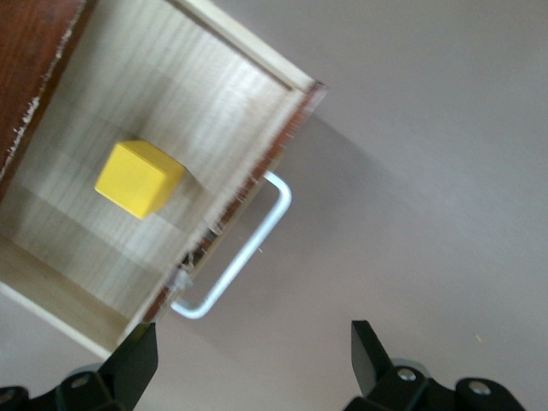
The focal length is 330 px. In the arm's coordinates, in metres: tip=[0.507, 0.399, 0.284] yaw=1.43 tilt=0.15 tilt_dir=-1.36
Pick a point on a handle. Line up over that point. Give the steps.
Handle: at (244, 253)
Spot straight below the gripper: (296, 216)
Gap right in the image ~ -0.040 m
Gap up in the image ~ -0.011 m
Image right, in the arm's axes = (cos(yaw), sin(yaw)) = (cos(1.43), sin(1.43)) = (0.140, 0.990)
Image up, in the arm's axes = (-sin(yaw), cos(yaw)) = (-0.990, 0.140)
Move = gap right * image right + gap up * image up = -0.040 * (0.140, 0.990) + (-0.011) * (-0.990, 0.140) = (0.005, -0.041) m
Target = tip + move = (0.507, 0.399) + (0.005, -0.041) = (0.512, 0.358) m
Length of the move = sqrt(0.005**2 + (-0.041)**2) = 0.041 m
Lined up before the move (within 0.02 m)? 0.041 >= 0.02, so no
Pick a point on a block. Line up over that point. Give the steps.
Block: at (137, 180)
Spot straight below the gripper: (296, 216)
Gap right in the image ~ -0.120 m
Gap up in the image ~ 0.063 m
Image right, in the arm's axes = (cos(yaw), sin(yaw)) = (cos(1.43), sin(1.43)) = (0.140, 0.990)
Image up, in the arm's axes = (-sin(yaw), cos(yaw)) = (-0.990, 0.140)
Move = gap right * image right + gap up * image up = -0.120 * (0.140, 0.990) + 0.063 * (-0.990, 0.140) = (-0.079, -0.110) m
Target = tip + move = (0.507, 0.399) + (-0.079, -0.110) = (0.428, 0.289) m
Length of the move = sqrt((-0.079)**2 + (-0.110)**2) = 0.135 m
Lined up before the move (within 0.02 m)? 0.135 >= 0.02, so no
